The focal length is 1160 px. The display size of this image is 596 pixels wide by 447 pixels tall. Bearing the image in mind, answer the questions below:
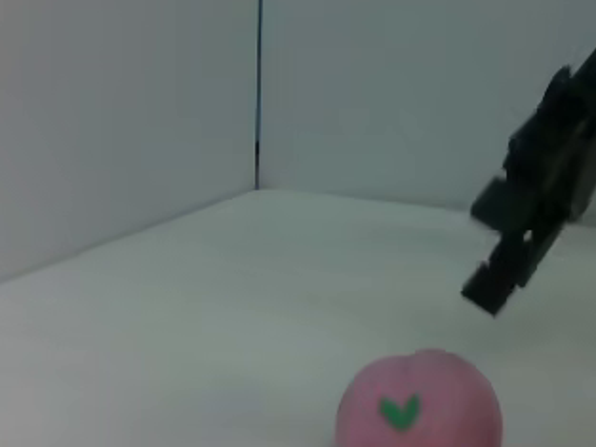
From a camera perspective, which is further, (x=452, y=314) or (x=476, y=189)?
(x=476, y=189)

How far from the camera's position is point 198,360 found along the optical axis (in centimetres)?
57.6

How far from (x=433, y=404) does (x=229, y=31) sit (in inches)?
19.79

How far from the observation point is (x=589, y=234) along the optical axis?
828 mm

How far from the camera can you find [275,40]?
0.908 m

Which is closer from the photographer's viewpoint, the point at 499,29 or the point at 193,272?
the point at 193,272

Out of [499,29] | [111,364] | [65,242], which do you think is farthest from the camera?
[499,29]

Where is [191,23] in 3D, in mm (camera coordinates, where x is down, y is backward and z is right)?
(-143, -824, -76)

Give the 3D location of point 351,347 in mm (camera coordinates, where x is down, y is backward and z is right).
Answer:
(64, -597, 27)

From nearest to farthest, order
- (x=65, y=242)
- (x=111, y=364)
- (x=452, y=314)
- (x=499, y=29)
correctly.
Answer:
(x=111, y=364) < (x=452, y=314) < (x=65, y=242) < (x=499, y=29)

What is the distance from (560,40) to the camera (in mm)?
829

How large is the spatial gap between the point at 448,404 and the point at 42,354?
23.6cm

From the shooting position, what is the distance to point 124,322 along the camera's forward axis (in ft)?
2.059

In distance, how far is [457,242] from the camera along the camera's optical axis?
80.1cm

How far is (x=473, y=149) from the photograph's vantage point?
87.2 centimetres

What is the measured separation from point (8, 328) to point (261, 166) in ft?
1.178

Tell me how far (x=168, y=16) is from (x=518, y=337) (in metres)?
0.345

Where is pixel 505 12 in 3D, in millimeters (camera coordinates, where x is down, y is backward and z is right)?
(-154, -839, 150)

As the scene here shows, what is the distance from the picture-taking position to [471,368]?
0.444 metres

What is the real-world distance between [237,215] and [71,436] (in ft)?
1.281

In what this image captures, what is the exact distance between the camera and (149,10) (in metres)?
0.779

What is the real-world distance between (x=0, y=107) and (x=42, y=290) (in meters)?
0.109

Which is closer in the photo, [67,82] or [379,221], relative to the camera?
[67,82]
